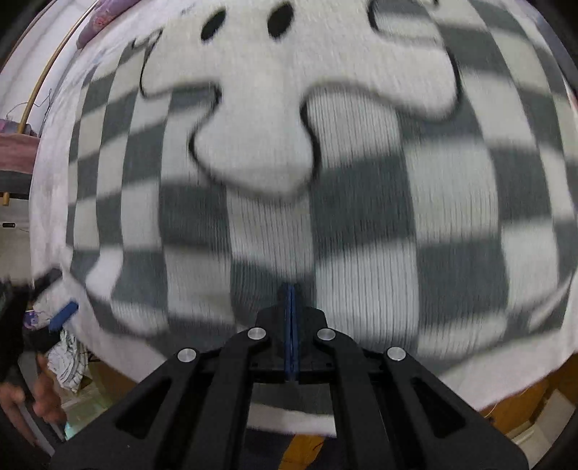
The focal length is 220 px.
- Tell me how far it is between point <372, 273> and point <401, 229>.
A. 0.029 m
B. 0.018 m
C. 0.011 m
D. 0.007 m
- A
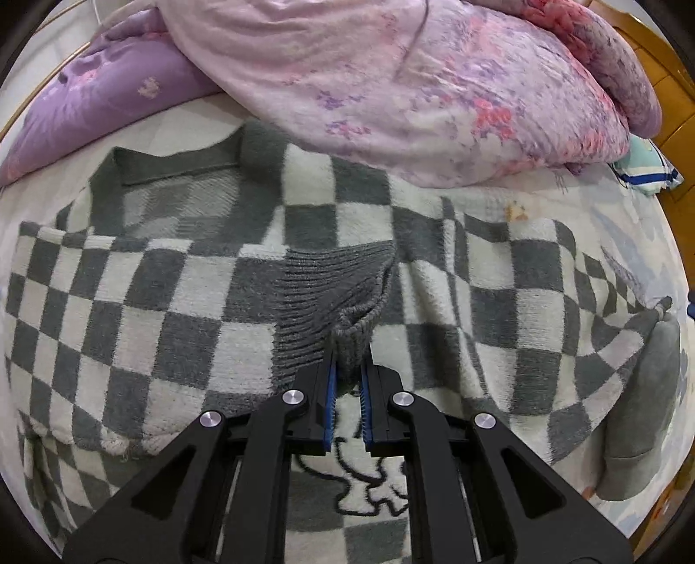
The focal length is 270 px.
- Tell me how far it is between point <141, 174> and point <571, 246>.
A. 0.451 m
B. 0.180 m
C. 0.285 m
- A
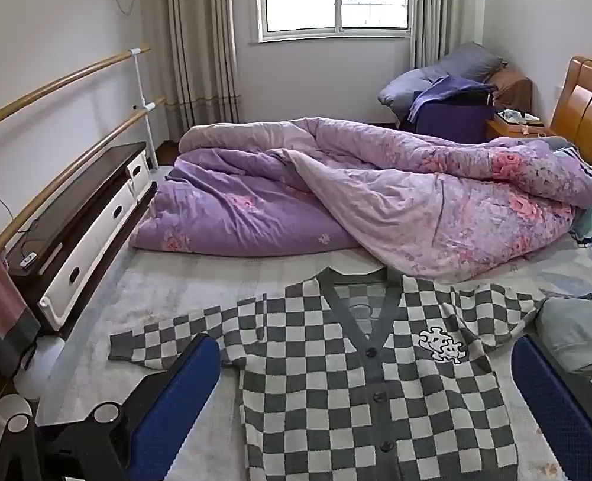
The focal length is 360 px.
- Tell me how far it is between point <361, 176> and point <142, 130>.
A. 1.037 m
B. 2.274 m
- B
